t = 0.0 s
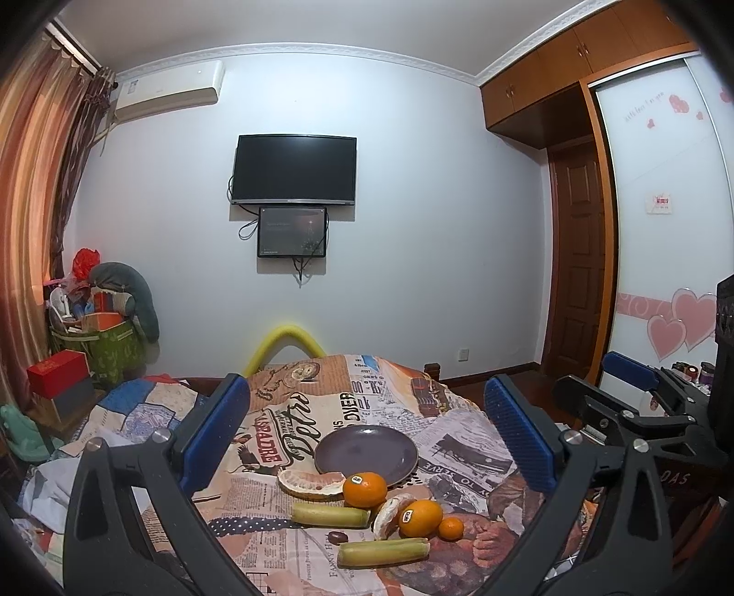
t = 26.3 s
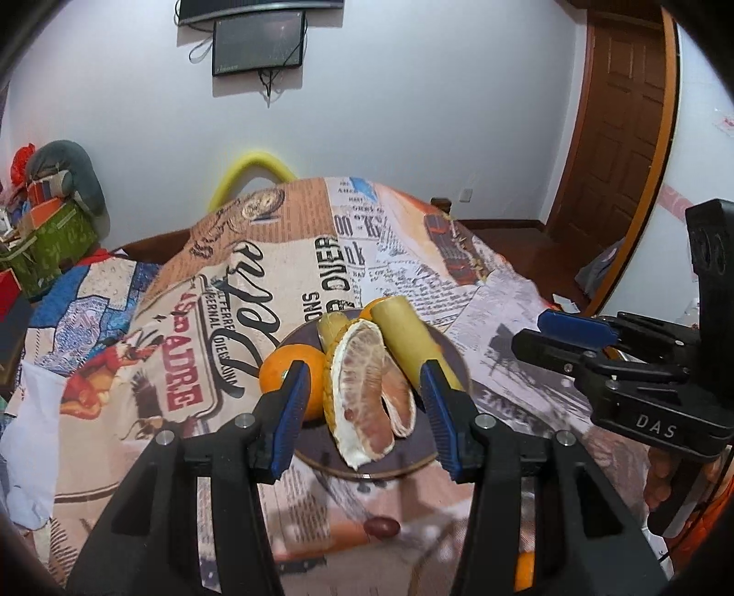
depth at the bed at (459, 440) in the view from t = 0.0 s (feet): 1.8
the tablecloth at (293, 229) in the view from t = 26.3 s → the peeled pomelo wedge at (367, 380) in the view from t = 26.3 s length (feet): 1.1
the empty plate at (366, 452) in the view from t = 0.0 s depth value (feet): 1.6
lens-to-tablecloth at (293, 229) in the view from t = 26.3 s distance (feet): 1.6
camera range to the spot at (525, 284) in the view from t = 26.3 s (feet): 1.5
